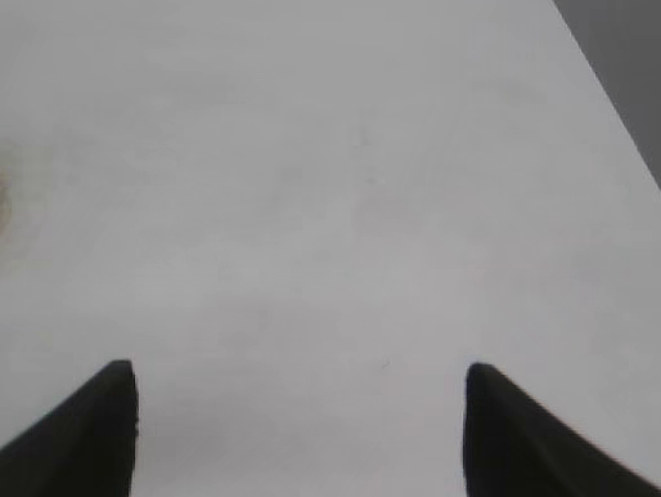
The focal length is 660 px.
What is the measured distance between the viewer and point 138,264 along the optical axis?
40.1cm

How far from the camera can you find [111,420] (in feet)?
0.34

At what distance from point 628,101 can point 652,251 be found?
0.37 m

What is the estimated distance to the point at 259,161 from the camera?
1.522 feet

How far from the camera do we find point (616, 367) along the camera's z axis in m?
0.37

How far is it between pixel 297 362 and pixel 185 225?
123mm

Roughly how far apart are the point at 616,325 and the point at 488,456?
31.4 cm

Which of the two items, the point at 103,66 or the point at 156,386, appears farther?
the point at 103,66

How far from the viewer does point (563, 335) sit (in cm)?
38.3

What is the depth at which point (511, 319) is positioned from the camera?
38.8cm

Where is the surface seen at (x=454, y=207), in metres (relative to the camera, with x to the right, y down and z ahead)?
(0.083, -0.027, 0.444)

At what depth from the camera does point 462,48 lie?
56.4cm

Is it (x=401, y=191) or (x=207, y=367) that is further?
(x=401, y=191)

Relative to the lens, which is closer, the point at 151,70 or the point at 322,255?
the point at 322,255

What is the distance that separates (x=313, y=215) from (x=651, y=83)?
47.4 cm

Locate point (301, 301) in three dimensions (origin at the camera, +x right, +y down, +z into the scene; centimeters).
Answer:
(-1.7, 3.2, 38.9)

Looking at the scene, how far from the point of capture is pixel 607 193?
46.2 cm

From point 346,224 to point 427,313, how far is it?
0.08m

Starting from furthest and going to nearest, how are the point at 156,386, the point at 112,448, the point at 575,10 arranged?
the point at 575,10 → the point at 156,386 → the point at 112,448

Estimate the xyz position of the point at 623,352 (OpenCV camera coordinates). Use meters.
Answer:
(0.163, 0.058, 0.379)

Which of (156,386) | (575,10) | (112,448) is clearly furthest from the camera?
(575,10)

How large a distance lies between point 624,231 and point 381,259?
16.2 cm

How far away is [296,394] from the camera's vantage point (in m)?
0.35
